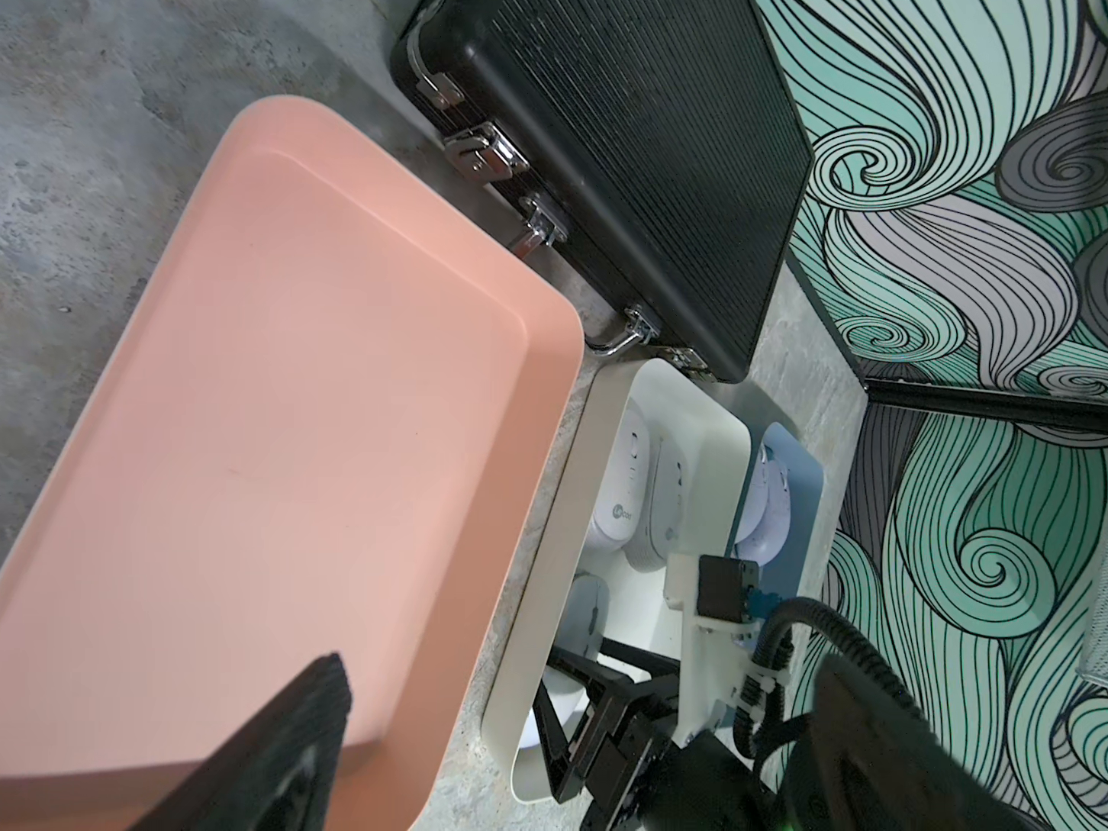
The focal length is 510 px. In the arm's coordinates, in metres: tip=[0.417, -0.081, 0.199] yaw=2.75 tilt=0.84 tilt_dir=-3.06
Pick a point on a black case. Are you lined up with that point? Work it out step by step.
Black case: at (589, 34)
Where the gripper would land, going straight down: (279, 467)
Offset right in the image: about 0.126 m
Offset up in the image: about 0.186 m
Image right, in the arm's axes = (cos(yaw), sin(yaw)) = (cos(2.75), sin(2.75)) = (-0.924, 0.382)
Image up, in the arm's axes = (-sin(yaw), cos(yaw)) = (-0.382, -0.924)
Move = offset right * image right + offset up * image up = 0.126 * (-0.924, 0.382) + 0.186 * (-0.382, -0.924) = (-0.187, -0.124) m
New position = tip + move = (0.417, -0.081) + (-0.187, -0.124) = (0.230, -0.205) m
Distance to move = sqrt((-0.187)^2 + (-0.124)^2) = 0.224 m
Lined up (within 0.02 m)? 0.224 >= 0.02, so no
